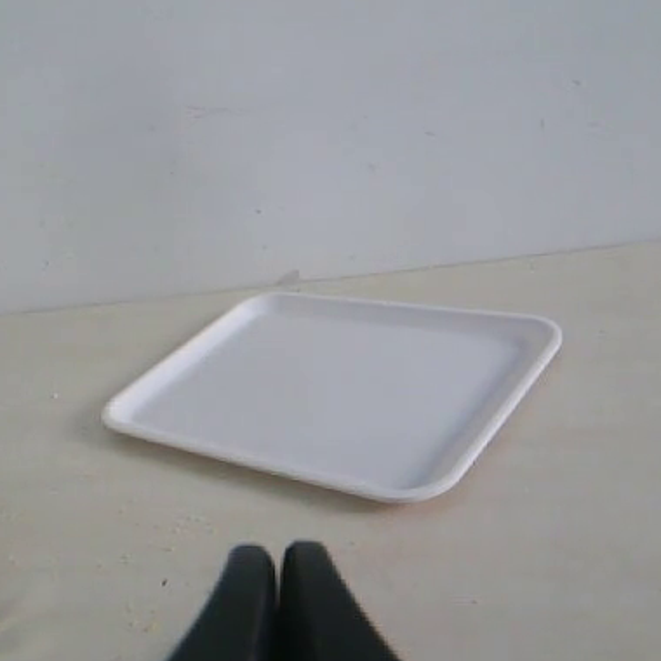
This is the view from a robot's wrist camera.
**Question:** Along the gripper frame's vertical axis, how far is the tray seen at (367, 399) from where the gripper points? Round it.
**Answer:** 13 cm down

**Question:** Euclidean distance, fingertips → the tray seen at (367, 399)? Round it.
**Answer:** 41 cm

